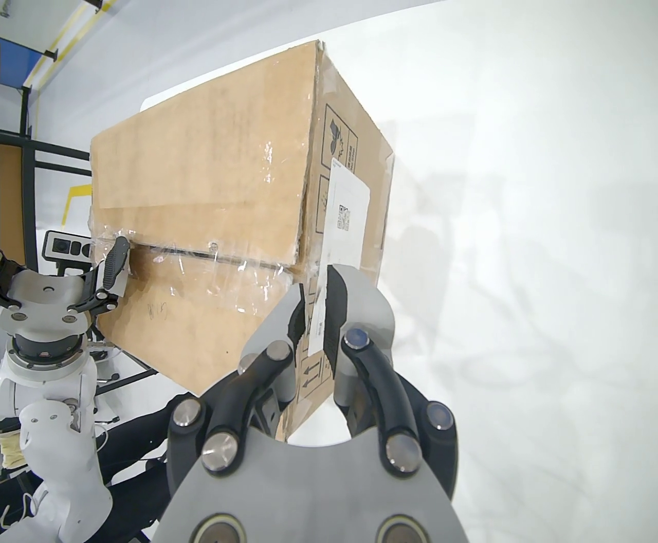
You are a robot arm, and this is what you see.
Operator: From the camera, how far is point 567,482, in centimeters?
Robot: 21.2
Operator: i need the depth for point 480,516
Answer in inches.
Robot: 9.9
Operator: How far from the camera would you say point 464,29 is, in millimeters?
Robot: 224
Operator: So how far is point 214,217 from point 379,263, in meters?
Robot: 0.175
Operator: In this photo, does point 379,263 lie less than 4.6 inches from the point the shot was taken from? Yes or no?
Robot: No
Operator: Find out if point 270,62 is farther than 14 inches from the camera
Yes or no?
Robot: No
